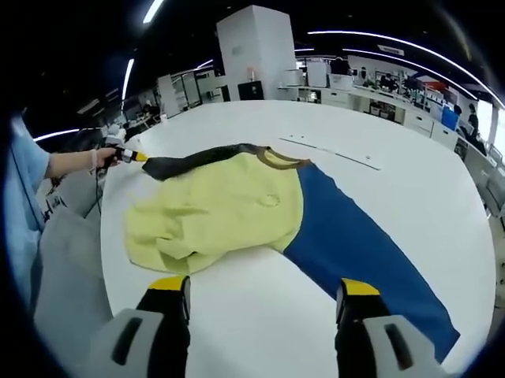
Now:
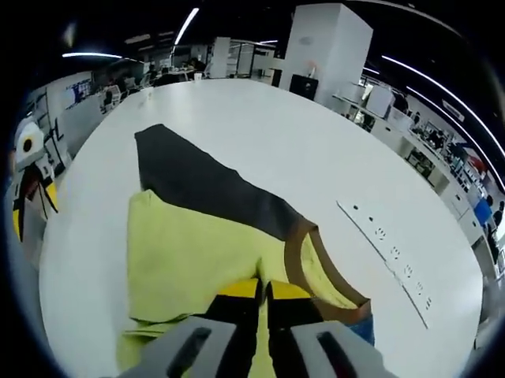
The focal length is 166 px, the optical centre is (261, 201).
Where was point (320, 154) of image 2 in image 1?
[268, 125]
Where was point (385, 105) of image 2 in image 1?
[323, 75]
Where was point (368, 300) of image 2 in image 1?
[308, 159]
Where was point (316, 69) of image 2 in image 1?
[255, 72]
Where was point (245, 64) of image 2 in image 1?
[192, 93]
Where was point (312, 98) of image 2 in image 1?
[262, 97]
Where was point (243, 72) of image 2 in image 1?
[194, 100]
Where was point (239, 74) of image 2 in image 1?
[191, 104]
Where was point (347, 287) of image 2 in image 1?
[292, 158]
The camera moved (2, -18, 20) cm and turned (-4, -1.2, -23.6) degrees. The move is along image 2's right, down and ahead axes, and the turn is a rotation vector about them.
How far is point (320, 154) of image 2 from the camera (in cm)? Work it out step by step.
In image 1: (268, 125)
Lens distortion: too large to triangulate
Depth by eye: about 36.0 cm
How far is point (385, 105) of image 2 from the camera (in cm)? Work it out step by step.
In image 1: (323, 75)
Lens distortion: too large to triangulate
Depth by eye: about 133.5 cm
